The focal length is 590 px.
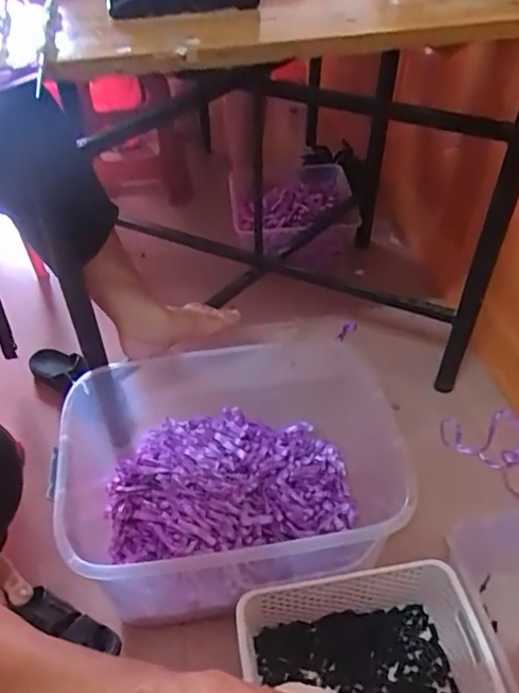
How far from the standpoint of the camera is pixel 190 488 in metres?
0.90

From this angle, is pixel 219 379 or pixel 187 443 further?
pixel 219 379

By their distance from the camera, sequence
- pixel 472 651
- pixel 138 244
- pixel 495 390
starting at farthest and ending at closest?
pixel 138 244 > pixel 495 390 > pixel 472 651

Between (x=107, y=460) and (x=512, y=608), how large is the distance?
0.68 metres

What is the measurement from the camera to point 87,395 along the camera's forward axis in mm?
886

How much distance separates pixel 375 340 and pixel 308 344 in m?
0.15

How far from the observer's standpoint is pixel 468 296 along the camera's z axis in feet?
3.39

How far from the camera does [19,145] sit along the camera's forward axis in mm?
797

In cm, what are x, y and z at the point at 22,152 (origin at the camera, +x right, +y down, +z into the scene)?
(-32.0, -26.0, 80.2)

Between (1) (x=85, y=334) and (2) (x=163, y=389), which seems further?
(2) (x=163, y=389)

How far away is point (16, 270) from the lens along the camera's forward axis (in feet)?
4.70

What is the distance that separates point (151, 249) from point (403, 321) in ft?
2.10

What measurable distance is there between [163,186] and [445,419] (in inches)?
44.96

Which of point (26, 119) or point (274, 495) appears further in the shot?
point (274, 495)

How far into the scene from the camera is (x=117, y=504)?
0.93 m

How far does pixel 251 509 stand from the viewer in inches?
35.27

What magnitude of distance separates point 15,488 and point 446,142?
4.683ft

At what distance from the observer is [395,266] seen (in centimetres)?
131.4

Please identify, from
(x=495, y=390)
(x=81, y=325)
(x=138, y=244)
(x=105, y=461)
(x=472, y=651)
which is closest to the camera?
(x=472, y=651)

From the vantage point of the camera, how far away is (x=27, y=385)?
46.50 inches

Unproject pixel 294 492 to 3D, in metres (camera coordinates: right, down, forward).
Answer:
(0.056, 0.236, 0.938)

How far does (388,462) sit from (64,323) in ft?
2.90

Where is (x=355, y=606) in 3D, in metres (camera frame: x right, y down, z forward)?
(0.141, 0.386, 0.855)
